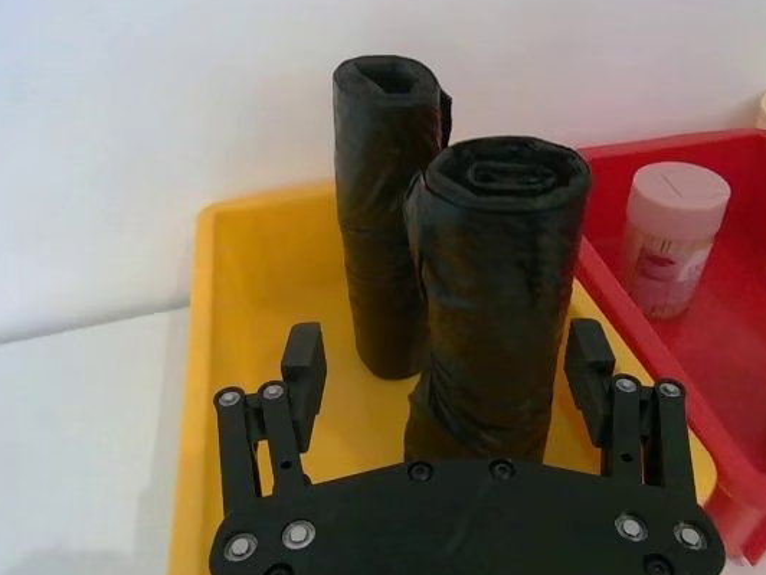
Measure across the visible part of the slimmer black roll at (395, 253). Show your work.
Actual span ≈ 16.6 cm
Edges: (390, 57), (399, 378)
Apparent span = √((399 - 390)² + (378 - 57)²) = 321 px
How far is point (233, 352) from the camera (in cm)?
30.6
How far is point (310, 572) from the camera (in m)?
0.10
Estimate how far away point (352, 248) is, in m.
0.27
